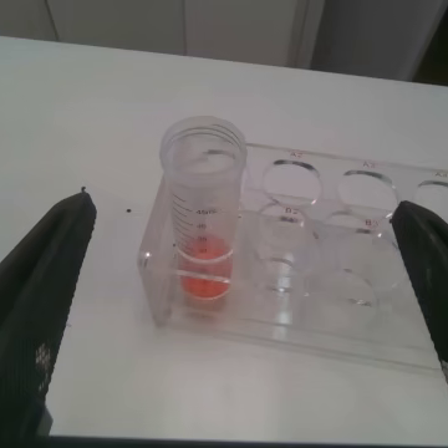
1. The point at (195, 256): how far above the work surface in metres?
approx. 0.057 m
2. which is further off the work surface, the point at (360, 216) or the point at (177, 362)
the point at (360, 216)
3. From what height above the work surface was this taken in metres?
approx. 0.217 m
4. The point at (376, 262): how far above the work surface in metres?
approx. 0.039 m
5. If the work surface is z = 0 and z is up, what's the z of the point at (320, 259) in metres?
approx. 0.035 m
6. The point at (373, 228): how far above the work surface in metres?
approx. 0.054 m
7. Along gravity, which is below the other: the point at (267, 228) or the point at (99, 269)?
the point at (99, 269)
